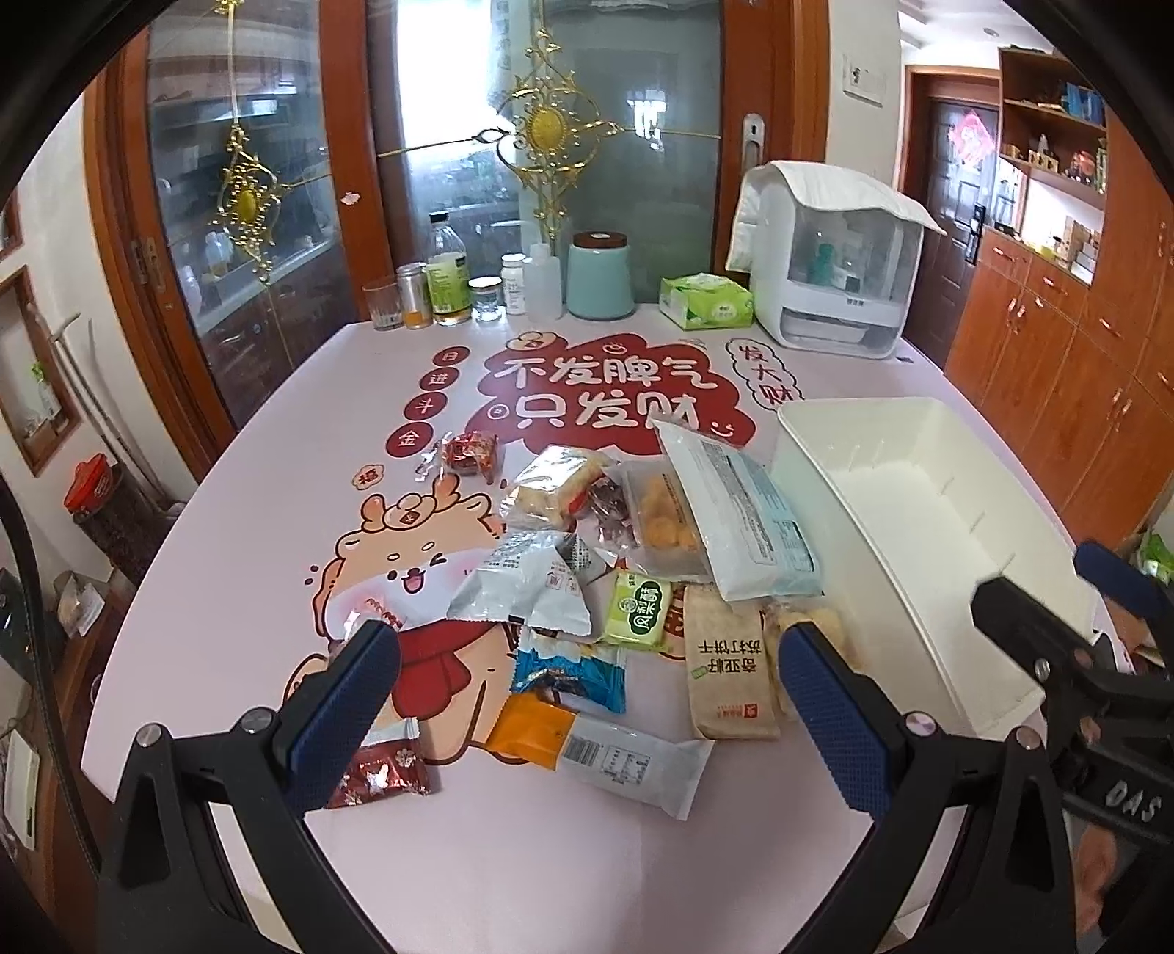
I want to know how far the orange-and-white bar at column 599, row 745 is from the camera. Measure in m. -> 0.234 m
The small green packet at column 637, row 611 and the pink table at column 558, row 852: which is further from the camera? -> the small green packet
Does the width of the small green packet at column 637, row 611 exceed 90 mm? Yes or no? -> no
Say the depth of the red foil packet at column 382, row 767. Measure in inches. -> 8.9 in
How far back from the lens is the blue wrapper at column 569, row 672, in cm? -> 25.7 cm
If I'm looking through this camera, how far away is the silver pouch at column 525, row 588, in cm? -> 28.2 cm
